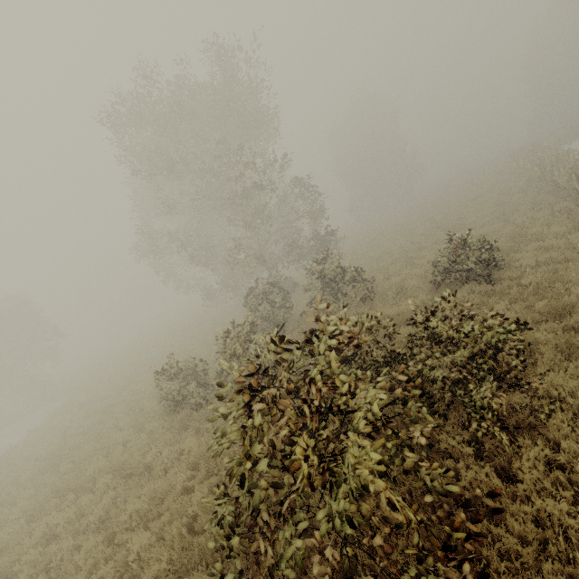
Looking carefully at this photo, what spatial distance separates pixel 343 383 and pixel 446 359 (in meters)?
1.75

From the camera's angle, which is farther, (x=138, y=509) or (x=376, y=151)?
(x=376, y=151)

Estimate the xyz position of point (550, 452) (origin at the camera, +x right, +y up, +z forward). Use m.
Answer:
(3.78, -2.37, 4.20)

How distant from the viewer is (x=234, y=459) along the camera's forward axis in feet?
10.9

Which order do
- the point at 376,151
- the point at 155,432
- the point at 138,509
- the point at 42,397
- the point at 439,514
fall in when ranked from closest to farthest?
the point at 439,514 < the point at 138,509 < the point at 155,432 < the point at 42,397 < the point at 376,151

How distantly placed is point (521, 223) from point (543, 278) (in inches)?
287

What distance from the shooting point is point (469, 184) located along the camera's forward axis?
33.0 m

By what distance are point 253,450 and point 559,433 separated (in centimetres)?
467

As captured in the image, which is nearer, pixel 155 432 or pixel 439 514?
pixel 439 514

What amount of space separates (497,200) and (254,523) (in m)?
22.2

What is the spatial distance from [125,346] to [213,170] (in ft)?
99.2

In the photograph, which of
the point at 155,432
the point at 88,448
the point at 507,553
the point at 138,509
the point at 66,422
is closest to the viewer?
the point at 507,553

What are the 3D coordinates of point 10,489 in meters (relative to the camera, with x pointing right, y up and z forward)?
(-11.55, -8.29, 11.98)

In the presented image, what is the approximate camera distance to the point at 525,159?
26219 millimetres

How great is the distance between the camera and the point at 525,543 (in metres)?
3.62

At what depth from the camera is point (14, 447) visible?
17312 millimetres

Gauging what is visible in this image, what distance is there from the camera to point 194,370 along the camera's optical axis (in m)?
11.5

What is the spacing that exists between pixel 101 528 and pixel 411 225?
1007 inches

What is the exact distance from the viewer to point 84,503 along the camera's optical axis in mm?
8305
